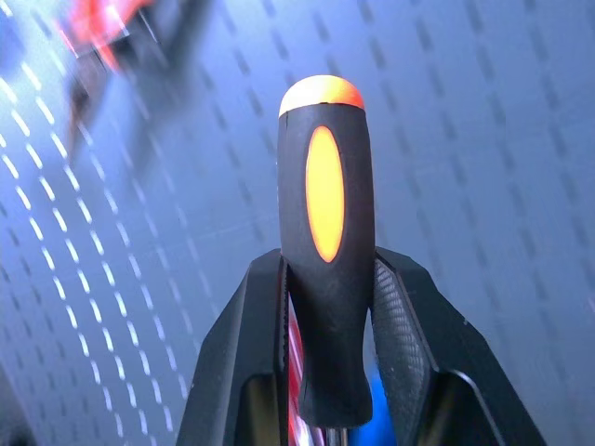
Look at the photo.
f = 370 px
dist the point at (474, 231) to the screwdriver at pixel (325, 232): 5.1 in
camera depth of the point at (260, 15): 7.3 in
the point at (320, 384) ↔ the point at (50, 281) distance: 9.0 in
